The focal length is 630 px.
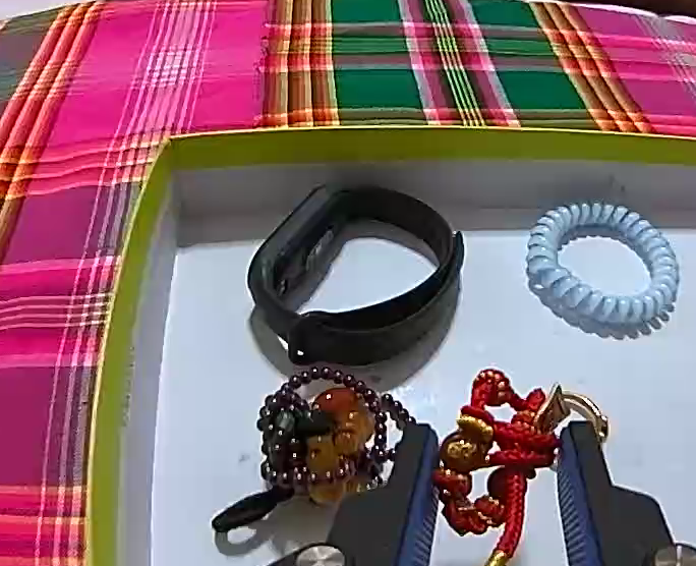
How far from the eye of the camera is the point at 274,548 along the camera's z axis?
0.142 metres

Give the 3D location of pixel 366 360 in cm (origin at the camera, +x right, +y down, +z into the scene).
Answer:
(0.5, 2.1, 17.0)

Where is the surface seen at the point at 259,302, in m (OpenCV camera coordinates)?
(-0.025, 0.005, 0.173)

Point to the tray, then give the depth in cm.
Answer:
(139, 293), 16.5 cm

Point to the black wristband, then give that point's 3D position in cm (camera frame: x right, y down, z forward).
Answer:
(353, 278), at (0.2, -0.1, 19.4)

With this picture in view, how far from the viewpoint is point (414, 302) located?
6.63 inches

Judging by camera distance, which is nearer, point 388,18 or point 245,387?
point 245,387

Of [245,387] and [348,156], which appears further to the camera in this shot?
[348,156]

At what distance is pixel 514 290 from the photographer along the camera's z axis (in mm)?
192

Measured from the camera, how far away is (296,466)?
0.134 metres

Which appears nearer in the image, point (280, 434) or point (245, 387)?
point (280, 434)

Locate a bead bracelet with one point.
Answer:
(323, 441)

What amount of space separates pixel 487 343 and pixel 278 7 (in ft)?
0.714

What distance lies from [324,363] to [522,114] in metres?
0.149

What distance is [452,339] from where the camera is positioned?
18.0 cm

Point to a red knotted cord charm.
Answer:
[496, 461]

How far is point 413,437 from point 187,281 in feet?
0.345

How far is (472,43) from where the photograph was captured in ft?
0.956

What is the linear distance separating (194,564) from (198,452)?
0.030 m

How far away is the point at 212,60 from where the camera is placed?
0.275 metres

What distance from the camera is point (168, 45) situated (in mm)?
282
